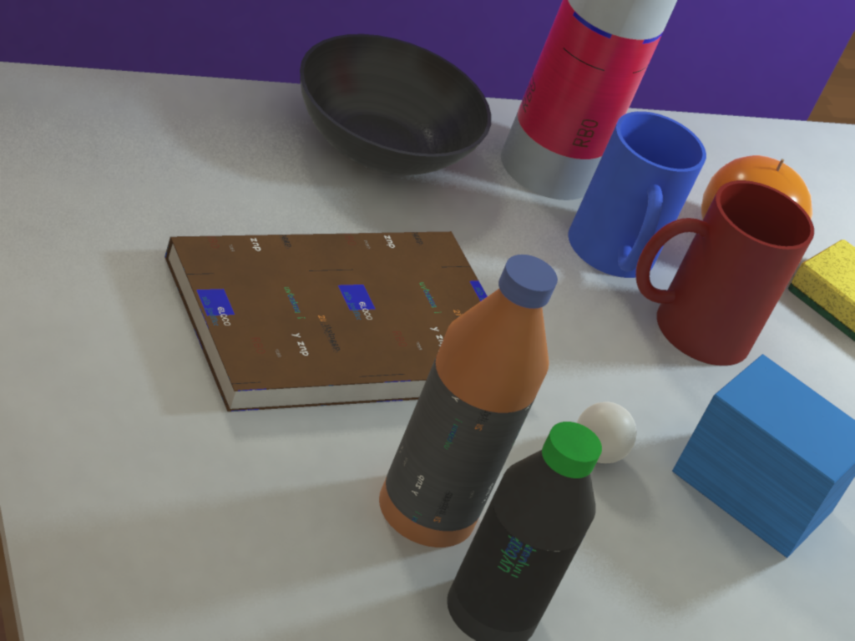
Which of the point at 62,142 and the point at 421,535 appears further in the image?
the point at 62,142

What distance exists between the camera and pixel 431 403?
1.100 m

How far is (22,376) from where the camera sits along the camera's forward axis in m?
1.157

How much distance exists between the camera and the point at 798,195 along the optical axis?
1435 millimetres

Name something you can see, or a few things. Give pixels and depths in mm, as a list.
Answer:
- mug [635,190]: 1365 mm
- bottle [527,538]: 1053 mm

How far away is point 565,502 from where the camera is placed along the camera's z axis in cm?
104.4

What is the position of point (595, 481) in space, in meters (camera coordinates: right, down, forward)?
(0.108, 0.104, 1.241)

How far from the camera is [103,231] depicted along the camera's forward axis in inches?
50.32

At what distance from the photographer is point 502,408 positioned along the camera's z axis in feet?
3.546

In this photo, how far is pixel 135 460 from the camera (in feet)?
3.720

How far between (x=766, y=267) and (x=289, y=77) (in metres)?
0.555

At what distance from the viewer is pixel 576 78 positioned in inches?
54.97

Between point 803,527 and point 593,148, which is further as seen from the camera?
point 593,148

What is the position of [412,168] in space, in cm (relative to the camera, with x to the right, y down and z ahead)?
(-1.1, -10.9, 138.3)

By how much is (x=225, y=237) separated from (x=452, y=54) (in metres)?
0.515

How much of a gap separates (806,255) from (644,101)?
0.382m

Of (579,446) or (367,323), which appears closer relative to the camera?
(579,446)

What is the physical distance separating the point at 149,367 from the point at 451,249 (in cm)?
25.4
